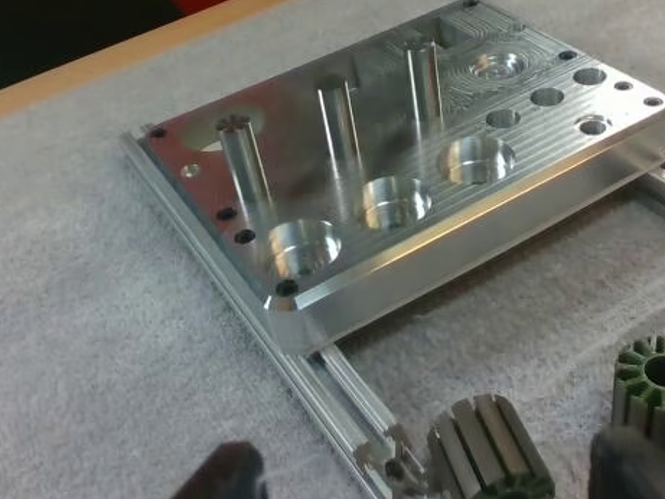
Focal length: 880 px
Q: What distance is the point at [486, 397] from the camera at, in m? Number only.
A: 0.359
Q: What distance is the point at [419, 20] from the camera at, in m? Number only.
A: 0.564
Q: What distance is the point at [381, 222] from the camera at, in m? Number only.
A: 0.428
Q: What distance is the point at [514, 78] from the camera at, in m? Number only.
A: 0.496
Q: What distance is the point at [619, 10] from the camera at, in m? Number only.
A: 0.647
